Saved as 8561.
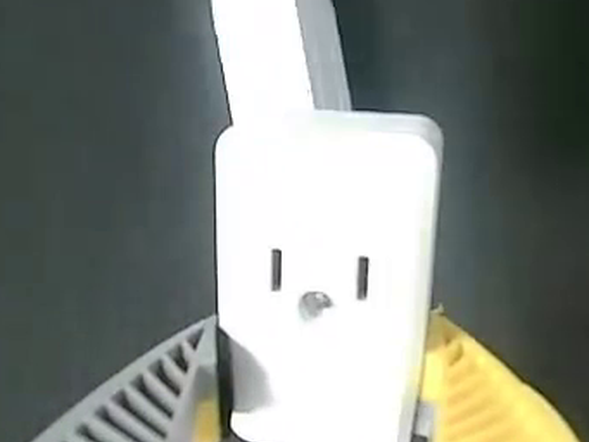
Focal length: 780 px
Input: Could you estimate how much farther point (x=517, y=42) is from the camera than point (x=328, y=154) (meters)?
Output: By about 0.068 m.
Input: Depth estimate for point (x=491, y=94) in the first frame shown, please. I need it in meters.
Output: That's 0.182 m.
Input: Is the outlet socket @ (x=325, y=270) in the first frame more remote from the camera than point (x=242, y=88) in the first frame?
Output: no
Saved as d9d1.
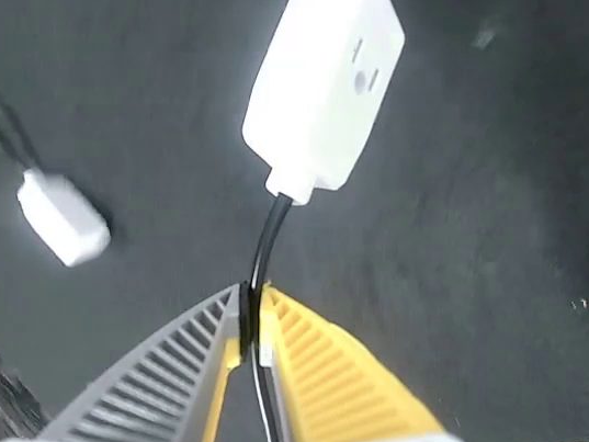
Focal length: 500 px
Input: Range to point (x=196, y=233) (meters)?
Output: Roughly 0.312 m from the viewpoint.
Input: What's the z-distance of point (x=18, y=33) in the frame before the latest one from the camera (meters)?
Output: Around 0.235 m.
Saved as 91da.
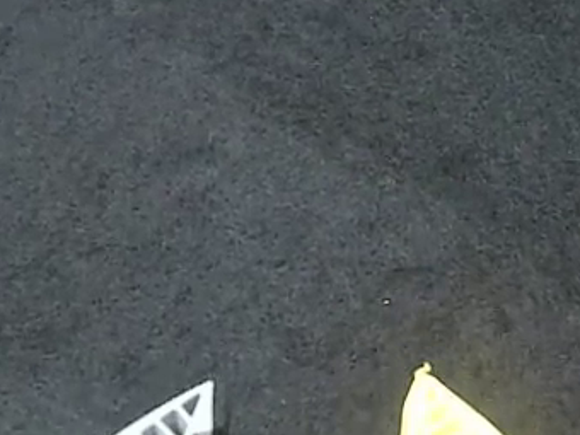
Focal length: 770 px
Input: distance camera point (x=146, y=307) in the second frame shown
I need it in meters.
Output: Close to 0.351 m.
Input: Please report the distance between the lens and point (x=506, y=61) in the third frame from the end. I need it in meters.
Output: I'd say 0.179 m.
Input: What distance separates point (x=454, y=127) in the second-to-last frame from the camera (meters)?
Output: Depth: 0.240 m.
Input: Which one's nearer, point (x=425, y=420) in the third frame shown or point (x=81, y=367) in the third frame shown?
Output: Point (x=425, y=420) in the third frame shown is the nearer one.
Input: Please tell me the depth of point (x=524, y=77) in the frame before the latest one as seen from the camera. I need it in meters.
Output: 0.223 m, roughly.
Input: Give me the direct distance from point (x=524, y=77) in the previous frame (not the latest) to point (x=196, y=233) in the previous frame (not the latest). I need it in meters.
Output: Estimated: 0.198 m.
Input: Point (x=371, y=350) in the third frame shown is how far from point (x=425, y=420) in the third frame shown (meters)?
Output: approx 0.054 m
